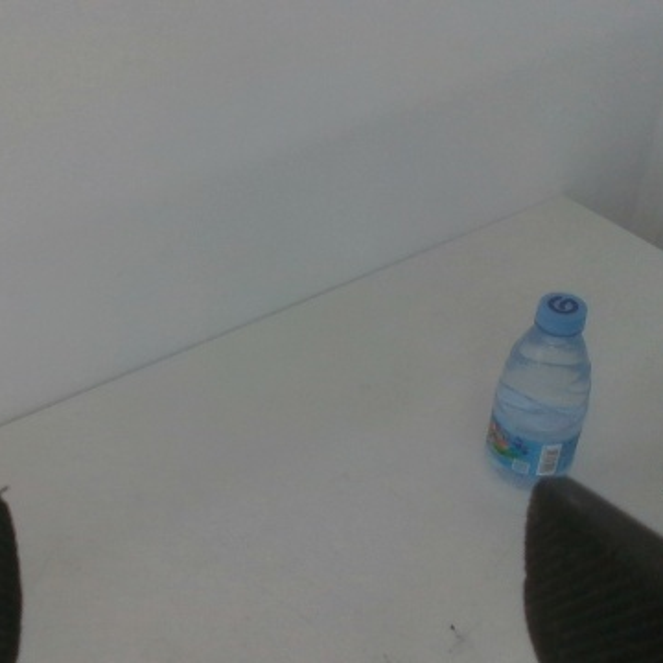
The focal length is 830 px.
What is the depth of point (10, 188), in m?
0.62
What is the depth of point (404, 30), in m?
0.72
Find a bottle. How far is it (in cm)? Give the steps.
Position in the image: (544, 387)
Endpoints: (499, 381), (588, 399)
Size in the image = sqrt((588 - 499)^2 + (399 - 381)^2) = 91 px
Actual size ≈ 6.0 cm
Distance = focal length * actual size / size in the image = 830 * 6.0 / 91 = 54.7 cm
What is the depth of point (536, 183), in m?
0.93
